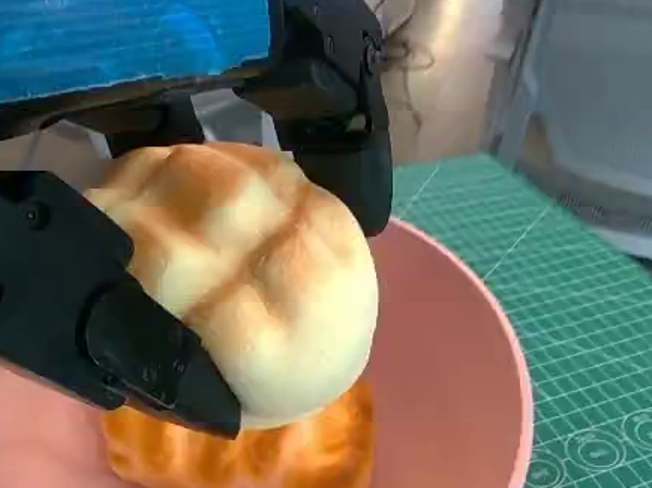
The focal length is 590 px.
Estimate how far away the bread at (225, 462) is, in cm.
22.3
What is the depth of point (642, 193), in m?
0.926
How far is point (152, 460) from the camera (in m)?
0.213
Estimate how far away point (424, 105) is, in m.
1.885
